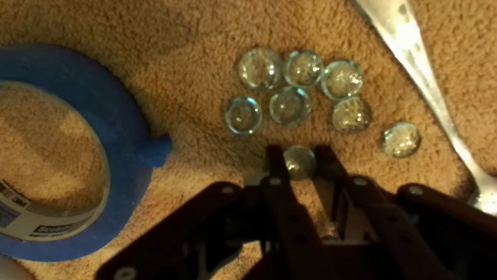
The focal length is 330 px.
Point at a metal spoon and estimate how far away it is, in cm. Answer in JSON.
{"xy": [418, 67], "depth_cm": 15.0}
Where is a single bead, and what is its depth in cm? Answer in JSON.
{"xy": [401, 140], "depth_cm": 16.3}
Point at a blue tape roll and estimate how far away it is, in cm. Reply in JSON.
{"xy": [125, 114], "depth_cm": 14.8}
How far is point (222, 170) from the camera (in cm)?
17.0
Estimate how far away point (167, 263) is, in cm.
8.6
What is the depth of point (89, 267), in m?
0.201
